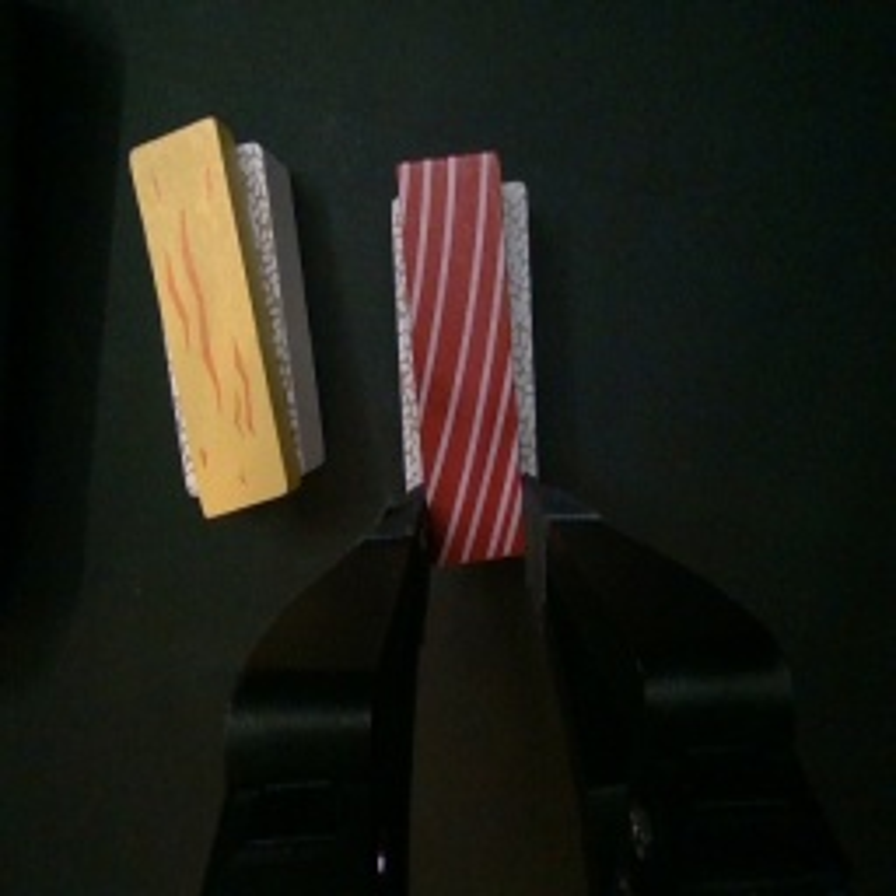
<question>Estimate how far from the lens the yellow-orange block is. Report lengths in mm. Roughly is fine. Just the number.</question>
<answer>141</answer>
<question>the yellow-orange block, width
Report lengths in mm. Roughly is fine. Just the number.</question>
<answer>25</answer>
